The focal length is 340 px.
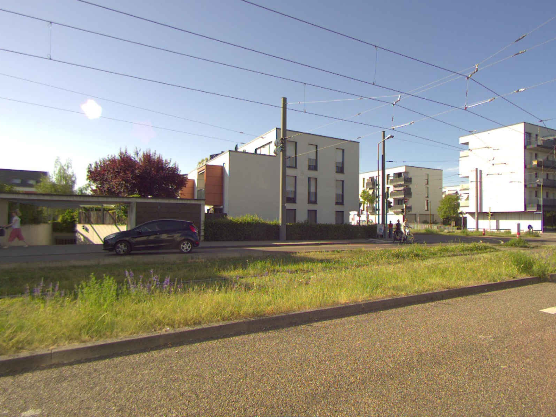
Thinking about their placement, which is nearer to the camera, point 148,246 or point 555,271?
point 555,271

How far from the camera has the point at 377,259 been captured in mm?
12302

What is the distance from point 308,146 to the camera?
31.2m

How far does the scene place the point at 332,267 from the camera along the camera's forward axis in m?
10.3

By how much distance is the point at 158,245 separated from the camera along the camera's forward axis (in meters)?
14.7

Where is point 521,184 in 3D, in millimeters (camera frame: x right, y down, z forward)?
(37608, -3632, 51675)

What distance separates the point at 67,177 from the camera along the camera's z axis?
5130 centimetres

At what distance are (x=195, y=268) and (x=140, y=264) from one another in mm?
1976

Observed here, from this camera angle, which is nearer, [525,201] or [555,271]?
[555,271]

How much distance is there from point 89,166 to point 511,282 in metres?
33.9

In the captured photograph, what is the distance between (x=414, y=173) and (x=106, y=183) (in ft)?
213

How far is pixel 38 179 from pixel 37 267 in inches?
2481

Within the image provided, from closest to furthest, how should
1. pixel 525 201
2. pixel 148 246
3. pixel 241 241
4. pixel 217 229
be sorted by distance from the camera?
1. pixel 148 246
2. pixel 241 241
3. pixel 217 229
4. pixel 525 201

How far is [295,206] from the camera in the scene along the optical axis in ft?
98.9

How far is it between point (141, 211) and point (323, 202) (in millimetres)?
16569

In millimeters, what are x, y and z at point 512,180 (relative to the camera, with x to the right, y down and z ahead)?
(36961, -4259, 52716)

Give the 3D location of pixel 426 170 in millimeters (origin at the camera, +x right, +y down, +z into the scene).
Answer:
(34144, -8330, 77508)

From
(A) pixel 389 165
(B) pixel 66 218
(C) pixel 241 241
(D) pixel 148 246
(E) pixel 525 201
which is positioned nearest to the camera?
(D) pixel 148 246

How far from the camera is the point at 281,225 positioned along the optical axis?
80.3 ft

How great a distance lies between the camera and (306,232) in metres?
26.0

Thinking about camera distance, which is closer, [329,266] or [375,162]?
[329,266]

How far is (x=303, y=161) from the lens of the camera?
3063 cm

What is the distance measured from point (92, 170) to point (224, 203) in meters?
12.2
